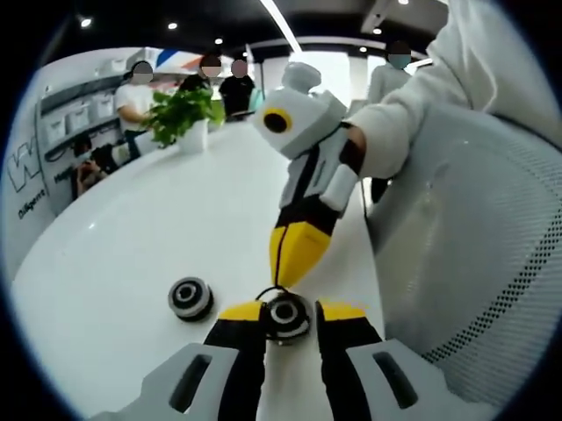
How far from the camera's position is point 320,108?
13.3 cm

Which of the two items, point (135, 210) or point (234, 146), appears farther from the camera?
point (234, 146)

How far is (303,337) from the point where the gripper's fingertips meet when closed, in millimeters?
39

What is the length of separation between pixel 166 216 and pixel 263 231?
0.18m

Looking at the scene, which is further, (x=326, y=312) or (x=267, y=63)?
(x=267, y=63)

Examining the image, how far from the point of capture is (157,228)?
248 mm

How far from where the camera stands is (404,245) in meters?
0.18

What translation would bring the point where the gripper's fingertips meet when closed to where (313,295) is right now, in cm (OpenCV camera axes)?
(2.0, 1.4, 4.0)

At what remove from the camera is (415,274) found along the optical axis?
15.1 centimetres

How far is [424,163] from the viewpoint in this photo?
0.17 m

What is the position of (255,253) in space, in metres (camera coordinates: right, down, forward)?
(-0.035, 0.043, 0.202)

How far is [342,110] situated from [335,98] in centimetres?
1.3

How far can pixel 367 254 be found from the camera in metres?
0.19

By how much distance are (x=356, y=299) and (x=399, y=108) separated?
0.767 feet

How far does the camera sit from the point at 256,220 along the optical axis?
254 mm

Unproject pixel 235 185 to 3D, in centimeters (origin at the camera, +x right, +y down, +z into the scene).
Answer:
(-10.2, -5.8, 35.7)

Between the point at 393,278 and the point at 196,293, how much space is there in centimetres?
19.9

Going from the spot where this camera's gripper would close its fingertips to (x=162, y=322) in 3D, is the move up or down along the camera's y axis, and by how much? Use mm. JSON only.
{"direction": "down", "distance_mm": 42}

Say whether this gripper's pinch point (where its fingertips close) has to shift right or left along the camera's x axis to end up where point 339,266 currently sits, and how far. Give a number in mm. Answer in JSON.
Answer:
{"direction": "right", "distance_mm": 50}

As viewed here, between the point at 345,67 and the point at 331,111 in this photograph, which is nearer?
the point at 331,111

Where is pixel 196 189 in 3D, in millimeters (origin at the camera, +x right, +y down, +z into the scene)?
(-190, -52, 355)

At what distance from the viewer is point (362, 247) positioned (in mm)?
201

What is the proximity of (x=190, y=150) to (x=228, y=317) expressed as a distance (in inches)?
30.29

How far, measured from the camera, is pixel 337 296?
153mm

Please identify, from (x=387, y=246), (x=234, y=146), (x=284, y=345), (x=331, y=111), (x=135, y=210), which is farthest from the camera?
(x=234, y=146)

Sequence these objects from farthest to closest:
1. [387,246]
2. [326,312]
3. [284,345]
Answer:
[387,246]
[284,345]
[326,312]

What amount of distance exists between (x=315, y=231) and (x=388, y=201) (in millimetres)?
153
